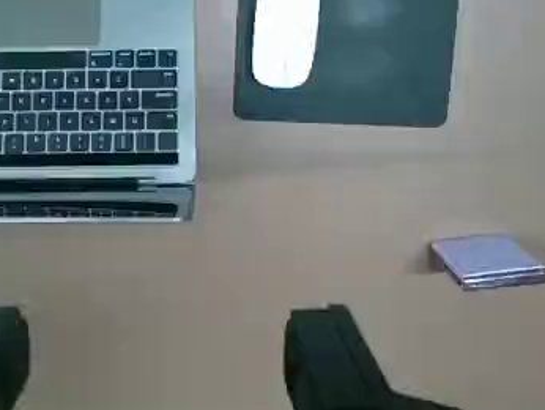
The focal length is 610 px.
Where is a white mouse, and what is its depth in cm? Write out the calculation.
Position in the image: (284, 35)
Edges: (253, 23), (318, 30)
Apparent size = sqrt((318 - 253)^2 + (30 - 23)^2) = 65 px
True size: about 5.9 cm
Distance from the camera = focal length * true size / apparent size = 610 * 5.9 / 65 = 55.4 cm
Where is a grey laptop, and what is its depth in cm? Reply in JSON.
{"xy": [25, 82], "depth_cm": 53.4}
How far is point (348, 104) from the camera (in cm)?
59.2
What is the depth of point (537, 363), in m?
0.634
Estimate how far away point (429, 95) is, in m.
0.589
